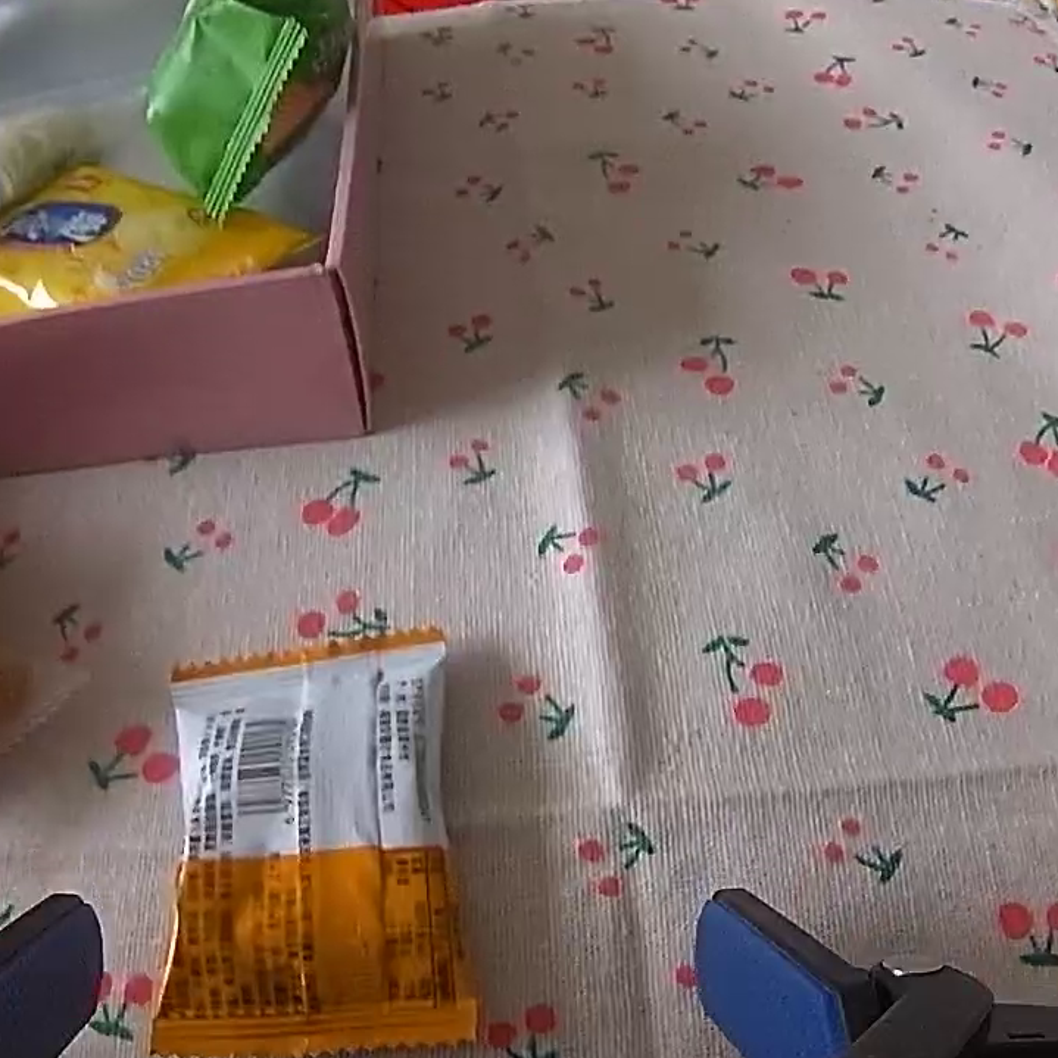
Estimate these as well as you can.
Work out how far the green packet seen at x=253, y=64 is from the camera's viewpoint. I need it in cm. Number only. 22.0
How far off is the gold snack seen at x=320, y=920 from whoever took this picture? I need it in cm. Number only. 16.0
open gripper how much for the gold snack seen at x=320, y=920? I need it in cm. Number only. 4.1
